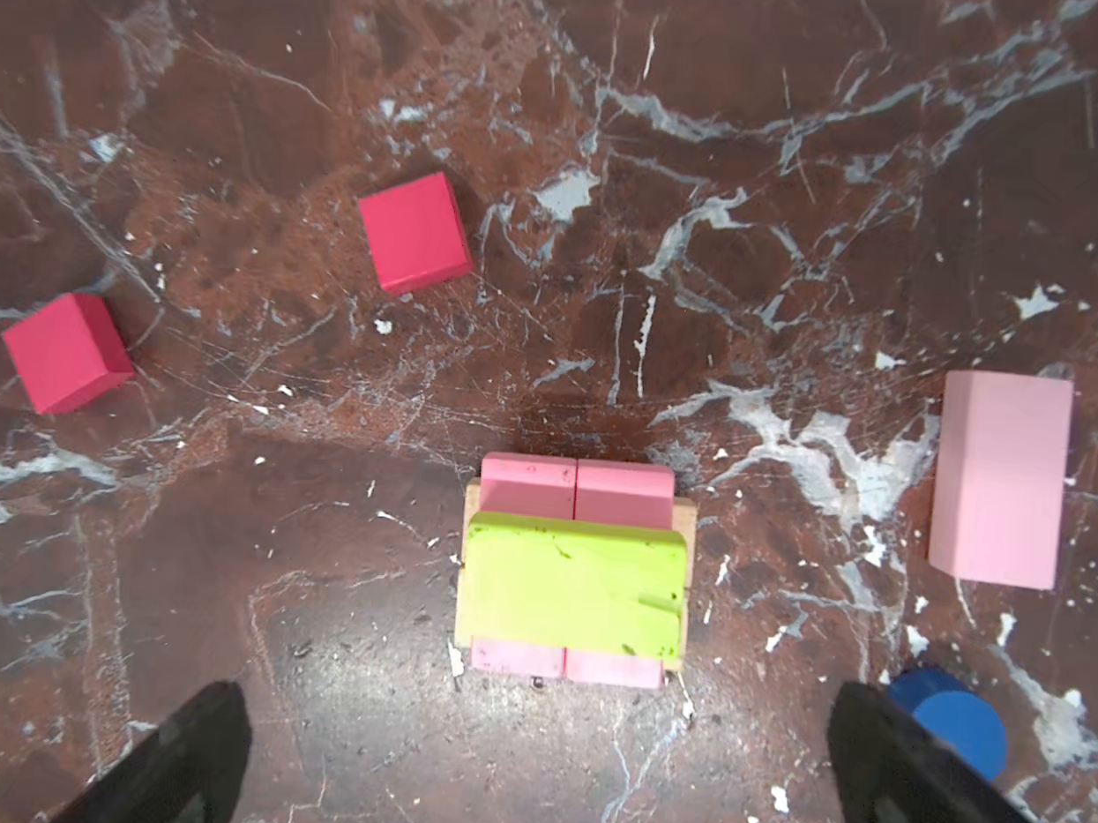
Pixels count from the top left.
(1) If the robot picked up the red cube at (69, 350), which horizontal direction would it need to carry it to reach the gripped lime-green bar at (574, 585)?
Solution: right
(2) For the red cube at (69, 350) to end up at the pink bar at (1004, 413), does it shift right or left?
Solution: right
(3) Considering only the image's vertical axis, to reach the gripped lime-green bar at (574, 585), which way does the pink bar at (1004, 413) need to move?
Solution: down
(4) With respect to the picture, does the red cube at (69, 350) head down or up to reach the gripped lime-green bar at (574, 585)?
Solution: down
